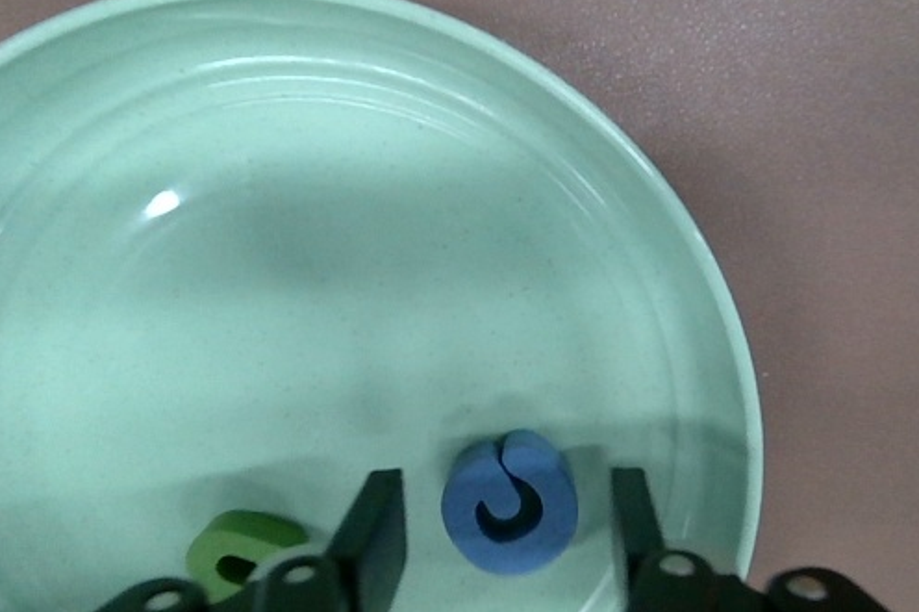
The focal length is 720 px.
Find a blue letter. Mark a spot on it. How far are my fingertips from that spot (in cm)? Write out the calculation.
Where the fingertips would meet: pixel (505, 505), depth ≈ 16.4 cm
Blue letter: pixel (506, 501), depth ≈ 16.2 cm
Forward = object depth - fingertip depth = 16.2 - 16.4 = -0.2 cm
Right of the fingertips ≈ 0.0 cm
Down from the fingertips ≈ -0.1 cm
Total distance = sqrt(forward^2 + right^2 + down^2) = sqrt((-0.2)^2 + 0.0^2 + (-0.1)^2) = 0.2 cm
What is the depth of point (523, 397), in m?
0.165
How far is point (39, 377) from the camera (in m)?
0.164
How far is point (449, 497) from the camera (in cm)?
16.2
